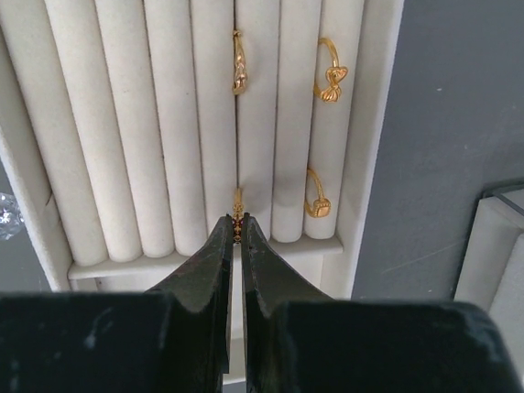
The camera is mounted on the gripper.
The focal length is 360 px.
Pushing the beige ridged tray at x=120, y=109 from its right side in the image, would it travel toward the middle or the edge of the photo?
The edge
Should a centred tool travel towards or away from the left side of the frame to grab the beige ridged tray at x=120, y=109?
Towards
